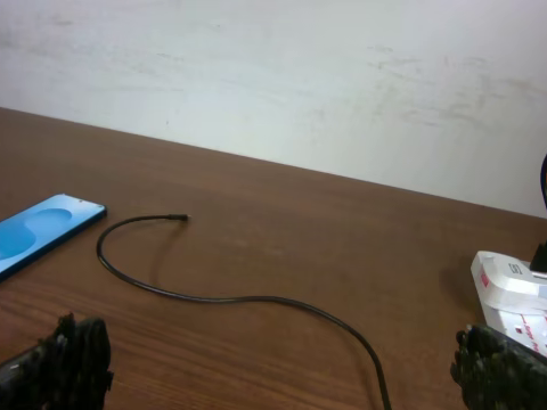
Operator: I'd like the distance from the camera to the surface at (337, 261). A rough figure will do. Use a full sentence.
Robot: The surface at (337, 261) sits 0.42 meters from the camera.
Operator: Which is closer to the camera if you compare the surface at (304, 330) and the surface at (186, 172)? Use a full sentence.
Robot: Out of the surface at (304, 330) and the surface at (186, 172), closest to the camera is the surface at (304, 330).
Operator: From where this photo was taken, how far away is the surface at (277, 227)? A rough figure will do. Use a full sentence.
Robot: The surface at (277, 227) lies at roughly 0.47 meters from the camera.
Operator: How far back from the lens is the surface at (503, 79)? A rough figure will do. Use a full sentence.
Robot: The surface at (503, 79) lies at roughly 0.50 meters from the camera.
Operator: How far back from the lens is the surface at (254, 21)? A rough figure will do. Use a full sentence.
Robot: In this image, the depth of the surface at (254, 21) is roughly 0.55 meters.
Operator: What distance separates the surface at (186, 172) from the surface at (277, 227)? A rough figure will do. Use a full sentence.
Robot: The distance of the surface at (186, 172) from the surface at (277, 227) is about 0.19 meters.
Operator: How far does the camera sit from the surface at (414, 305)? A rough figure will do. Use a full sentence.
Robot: Along the camera's viewing axis, the surface at (414, 305) is 0.36 meters out.
